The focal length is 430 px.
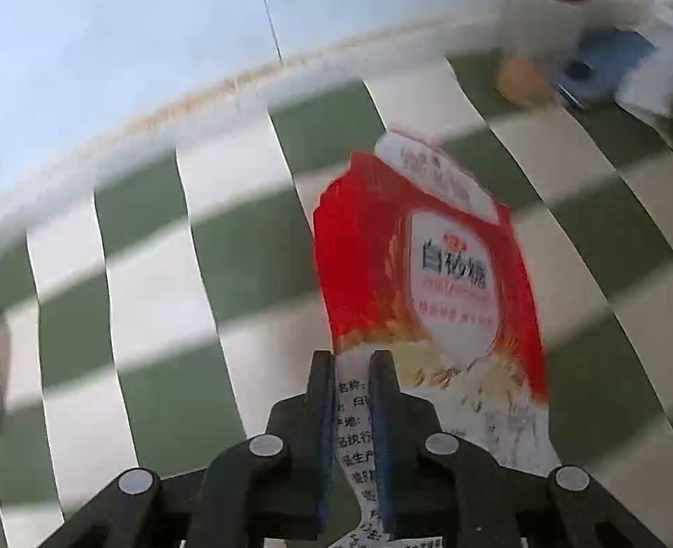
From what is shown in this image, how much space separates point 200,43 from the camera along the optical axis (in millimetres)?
264

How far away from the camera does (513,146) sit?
283mm

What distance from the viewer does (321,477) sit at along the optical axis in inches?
2.91

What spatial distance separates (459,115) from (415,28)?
90 mm

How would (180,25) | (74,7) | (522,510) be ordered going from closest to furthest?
(522,510) < (74,7) < (180,25)

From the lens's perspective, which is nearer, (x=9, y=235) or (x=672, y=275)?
(x=672, y=275)

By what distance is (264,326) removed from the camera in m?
0.249

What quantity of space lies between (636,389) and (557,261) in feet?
0.314

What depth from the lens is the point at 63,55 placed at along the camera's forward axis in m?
0.219

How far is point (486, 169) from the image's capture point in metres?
0.275

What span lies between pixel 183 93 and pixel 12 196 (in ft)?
0.588

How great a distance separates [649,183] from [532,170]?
0.101 meters

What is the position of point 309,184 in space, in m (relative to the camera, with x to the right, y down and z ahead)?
(-0.018, -0.061, 0.285)

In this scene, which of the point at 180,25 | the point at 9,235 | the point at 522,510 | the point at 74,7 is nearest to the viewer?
the point at 522,510

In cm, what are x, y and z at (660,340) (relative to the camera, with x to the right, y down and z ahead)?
(20.0, 4.5, 20.6)

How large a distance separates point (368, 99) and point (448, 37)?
98 mm

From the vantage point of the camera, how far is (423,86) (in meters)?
0.315

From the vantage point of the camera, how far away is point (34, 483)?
0.219 meters

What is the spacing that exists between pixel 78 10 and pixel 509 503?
12.57 inches

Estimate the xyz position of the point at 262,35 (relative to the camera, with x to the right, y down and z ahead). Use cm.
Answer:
(-5.7, -17.7, 27.9)

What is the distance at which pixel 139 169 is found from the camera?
12.28 inches

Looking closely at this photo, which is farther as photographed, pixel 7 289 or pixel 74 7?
pixel 7 289

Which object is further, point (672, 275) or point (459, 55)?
point (459, 55)
